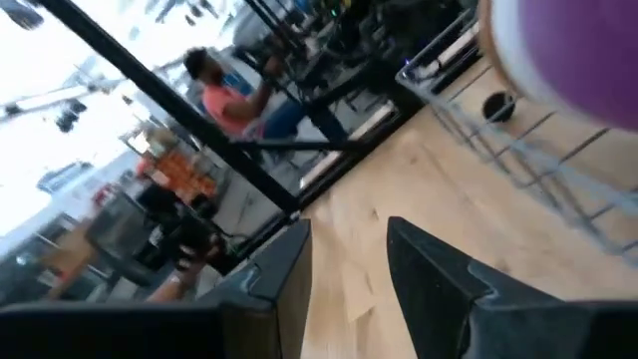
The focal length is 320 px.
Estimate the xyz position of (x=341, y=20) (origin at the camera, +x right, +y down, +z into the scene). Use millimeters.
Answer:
(39, -302, 617)

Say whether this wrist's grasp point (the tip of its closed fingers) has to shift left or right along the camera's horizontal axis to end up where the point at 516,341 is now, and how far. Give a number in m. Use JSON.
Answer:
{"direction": "right", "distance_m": 0.019}

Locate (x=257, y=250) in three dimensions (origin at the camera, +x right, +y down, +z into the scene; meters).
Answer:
(-0.158, 0.179, 0.814)

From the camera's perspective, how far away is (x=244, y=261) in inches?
32.31

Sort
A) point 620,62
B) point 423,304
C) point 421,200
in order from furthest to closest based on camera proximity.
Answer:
point 421,200
point 620,62
point 423,304

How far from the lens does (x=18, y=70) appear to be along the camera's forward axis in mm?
3668

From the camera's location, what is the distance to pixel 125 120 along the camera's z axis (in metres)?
4.16

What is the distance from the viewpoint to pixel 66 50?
12.782 feet

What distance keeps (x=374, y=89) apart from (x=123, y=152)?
436.3 cm

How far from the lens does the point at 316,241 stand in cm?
62.6

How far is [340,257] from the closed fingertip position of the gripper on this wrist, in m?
0.43

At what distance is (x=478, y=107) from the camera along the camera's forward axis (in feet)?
1.77

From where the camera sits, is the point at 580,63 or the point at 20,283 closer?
the point at 580,63

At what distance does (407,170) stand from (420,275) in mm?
508

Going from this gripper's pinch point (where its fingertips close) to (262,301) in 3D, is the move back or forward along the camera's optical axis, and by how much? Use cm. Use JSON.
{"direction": "back", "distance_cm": 5.2}

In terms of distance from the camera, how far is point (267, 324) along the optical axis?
5.7 centimetres

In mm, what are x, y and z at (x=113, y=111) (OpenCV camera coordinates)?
(-2642, -866, 4104)

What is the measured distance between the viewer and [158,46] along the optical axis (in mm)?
3472

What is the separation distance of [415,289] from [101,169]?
15.859 ft

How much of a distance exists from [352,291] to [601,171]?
1.020ft

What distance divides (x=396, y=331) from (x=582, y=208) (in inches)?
8.54

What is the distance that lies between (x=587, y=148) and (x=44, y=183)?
16.291ft

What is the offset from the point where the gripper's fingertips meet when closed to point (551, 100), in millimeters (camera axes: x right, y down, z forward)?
(168, -80, 140)

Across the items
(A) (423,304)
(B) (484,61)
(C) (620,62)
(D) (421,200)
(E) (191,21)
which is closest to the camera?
(A) (423,304)

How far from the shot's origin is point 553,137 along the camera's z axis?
1.248ft

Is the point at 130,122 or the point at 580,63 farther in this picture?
the point at 130,122

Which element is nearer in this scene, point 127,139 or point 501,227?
point 501,227
